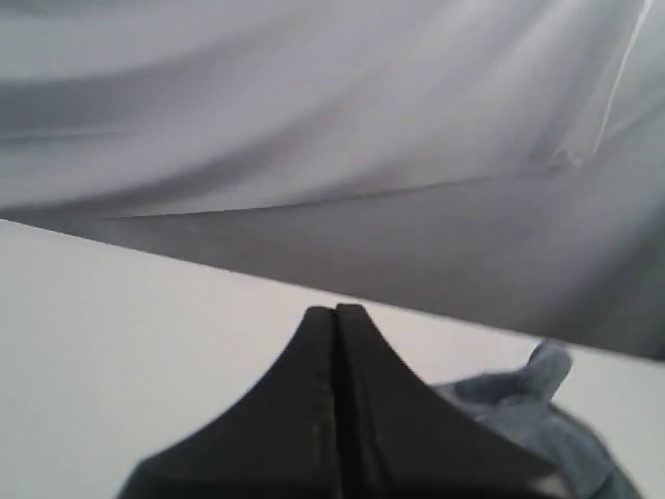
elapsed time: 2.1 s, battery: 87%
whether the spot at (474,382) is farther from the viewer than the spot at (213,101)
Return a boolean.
False

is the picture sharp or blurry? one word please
blurry

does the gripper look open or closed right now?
the gripper looks closed.

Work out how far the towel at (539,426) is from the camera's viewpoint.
47.9 cm

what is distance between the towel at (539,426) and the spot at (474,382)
7.8 cm

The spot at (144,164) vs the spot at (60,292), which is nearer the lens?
The spot at (60,292)

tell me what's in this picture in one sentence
a dark gripper points over a white surface, with a crumpled blue-grey cloth at the lower right and pale grey fabric hanging behind.

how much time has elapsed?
2.1 s

